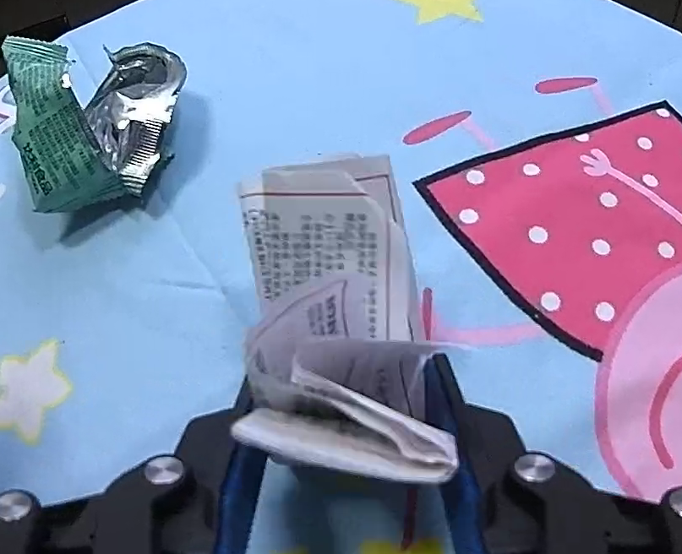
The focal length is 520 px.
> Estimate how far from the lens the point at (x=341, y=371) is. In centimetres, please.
9.9 centimeters
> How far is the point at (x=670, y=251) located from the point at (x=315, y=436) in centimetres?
14.0 centimeters
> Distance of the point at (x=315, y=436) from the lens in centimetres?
8.8 centimeters
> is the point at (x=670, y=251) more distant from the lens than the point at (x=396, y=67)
no
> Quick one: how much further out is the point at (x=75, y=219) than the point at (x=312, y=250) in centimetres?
7.5 centimeters
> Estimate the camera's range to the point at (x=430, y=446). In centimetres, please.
8.4 centimeters
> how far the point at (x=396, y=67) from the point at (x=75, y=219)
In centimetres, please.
15.5 centimeters
